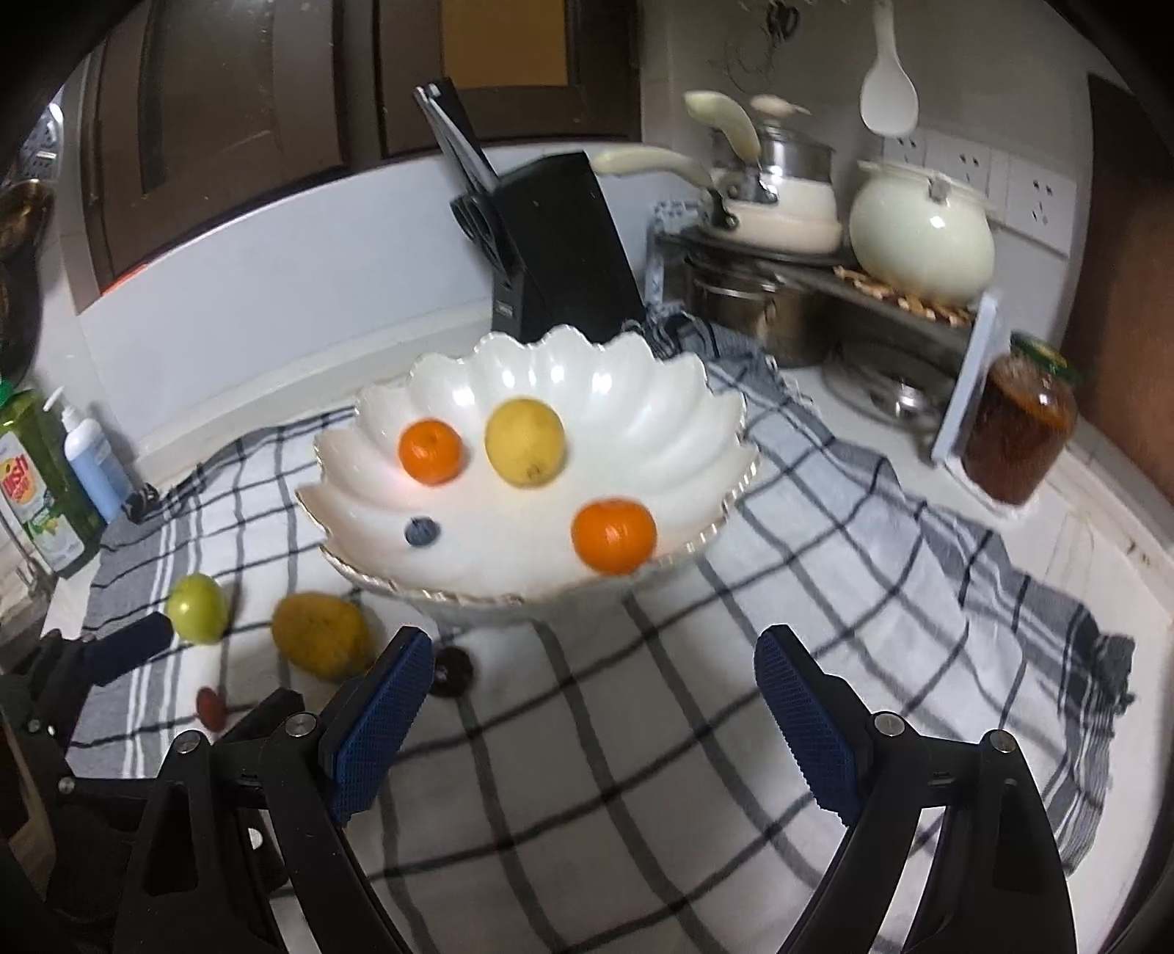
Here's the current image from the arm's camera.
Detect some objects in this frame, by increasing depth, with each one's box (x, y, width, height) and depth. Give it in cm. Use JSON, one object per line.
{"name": "yellow lemon", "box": [271, 592, 106, 90], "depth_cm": 19.6}
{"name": "dark round fruit", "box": [430, 646, 45, 52], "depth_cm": 20.2}
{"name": "blueberry", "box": [404, 517, 36, 30], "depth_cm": 26.9}
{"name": "white scalloped bowl", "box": [297, 327, 461, 297], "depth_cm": 27.8}
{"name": "yellow lemon", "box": [484, 398, 82, 89], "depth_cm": 28.8}
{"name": "black knife block", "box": [485, 152, 159, 191], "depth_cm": 39.7}

